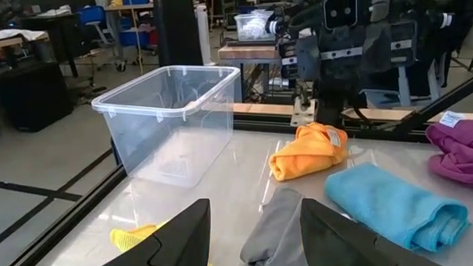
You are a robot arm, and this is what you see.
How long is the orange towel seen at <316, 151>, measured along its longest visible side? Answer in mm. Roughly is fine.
~139 mm
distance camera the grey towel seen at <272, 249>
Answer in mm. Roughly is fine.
~320 mm
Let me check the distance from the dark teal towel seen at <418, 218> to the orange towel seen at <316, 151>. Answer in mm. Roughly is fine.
~183 mm
